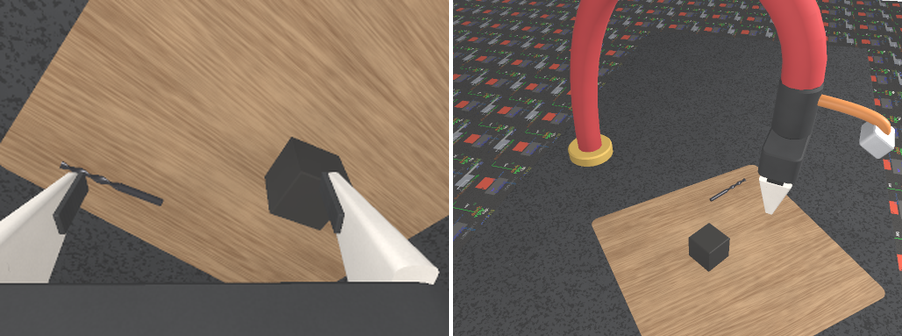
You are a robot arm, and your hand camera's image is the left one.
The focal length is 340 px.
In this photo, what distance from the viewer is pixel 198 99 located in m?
0.247

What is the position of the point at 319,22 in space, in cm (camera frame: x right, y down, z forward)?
(6.1, -9.3, 21.1)

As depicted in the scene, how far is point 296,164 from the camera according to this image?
241 millimetres

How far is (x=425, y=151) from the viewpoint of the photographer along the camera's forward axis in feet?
0.894

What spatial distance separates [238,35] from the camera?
21.7 cm

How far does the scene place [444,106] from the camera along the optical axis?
24.7 cm

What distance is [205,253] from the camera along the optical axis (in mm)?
354

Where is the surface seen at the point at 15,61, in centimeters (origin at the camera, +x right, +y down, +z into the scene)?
(-14.2, -7.3, 23.1)

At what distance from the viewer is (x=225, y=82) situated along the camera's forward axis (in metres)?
0.238

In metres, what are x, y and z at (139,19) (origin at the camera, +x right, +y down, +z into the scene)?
(-0.054, -0.094, 0.212)

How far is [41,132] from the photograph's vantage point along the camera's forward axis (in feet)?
0.873

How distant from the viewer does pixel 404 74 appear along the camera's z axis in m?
0.232
